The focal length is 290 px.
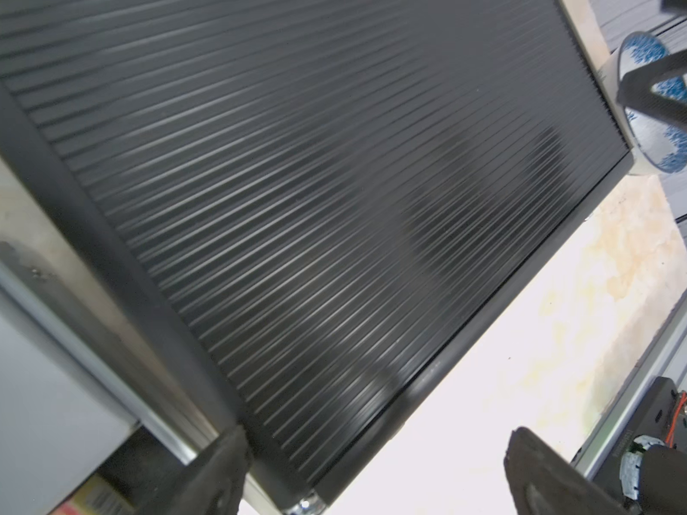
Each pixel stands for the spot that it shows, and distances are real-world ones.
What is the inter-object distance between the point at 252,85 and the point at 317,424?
122 millimetres

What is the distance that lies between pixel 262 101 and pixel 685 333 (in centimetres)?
48.7

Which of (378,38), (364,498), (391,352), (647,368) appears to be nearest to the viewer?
(391,352)

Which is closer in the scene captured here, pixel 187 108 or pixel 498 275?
pixel 187 108

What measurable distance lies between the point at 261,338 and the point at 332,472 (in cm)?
5.2

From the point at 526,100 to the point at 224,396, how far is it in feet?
0.712

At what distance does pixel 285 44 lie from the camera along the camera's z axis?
12.4 centimetres

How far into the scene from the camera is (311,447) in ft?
0.334

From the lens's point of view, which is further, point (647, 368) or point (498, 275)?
point (647, 368)

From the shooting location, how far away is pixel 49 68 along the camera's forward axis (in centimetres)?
10.0

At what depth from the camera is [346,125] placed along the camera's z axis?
0.424ft

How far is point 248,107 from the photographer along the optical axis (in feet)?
0.386

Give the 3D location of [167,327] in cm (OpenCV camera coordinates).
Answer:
(-5.5, 2.1, 9.6)

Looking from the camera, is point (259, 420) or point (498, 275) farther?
point (498, 275)

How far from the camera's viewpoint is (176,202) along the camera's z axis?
0.106 m

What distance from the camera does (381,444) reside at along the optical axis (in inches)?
4.27

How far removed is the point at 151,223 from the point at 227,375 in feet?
0.178

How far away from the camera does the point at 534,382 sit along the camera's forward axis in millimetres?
223

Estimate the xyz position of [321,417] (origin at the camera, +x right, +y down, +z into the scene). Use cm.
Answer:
(-0.8, 5.6, 10.5)

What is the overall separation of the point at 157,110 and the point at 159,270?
2.07 inches

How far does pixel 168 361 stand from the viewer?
0.321 feet

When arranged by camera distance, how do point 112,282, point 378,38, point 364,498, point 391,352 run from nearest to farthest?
point 112,282 < point 391,352 < point 378,38 < point 364,498

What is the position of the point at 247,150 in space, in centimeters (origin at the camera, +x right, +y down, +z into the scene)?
(-3.6, -3.8, 11.7)
